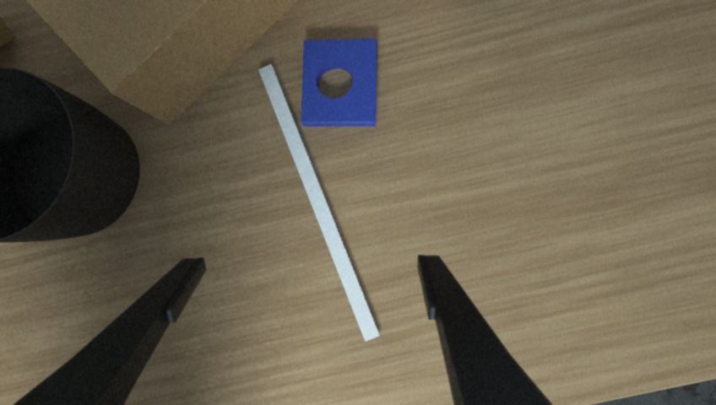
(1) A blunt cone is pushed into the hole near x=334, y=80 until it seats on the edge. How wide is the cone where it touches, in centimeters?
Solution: around 3.0cm
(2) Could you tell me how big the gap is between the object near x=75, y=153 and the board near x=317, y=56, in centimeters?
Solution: around 13.9cm
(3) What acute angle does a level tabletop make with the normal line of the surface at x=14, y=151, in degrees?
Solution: around 8°
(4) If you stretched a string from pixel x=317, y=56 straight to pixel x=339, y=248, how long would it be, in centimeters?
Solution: around 15.5cm
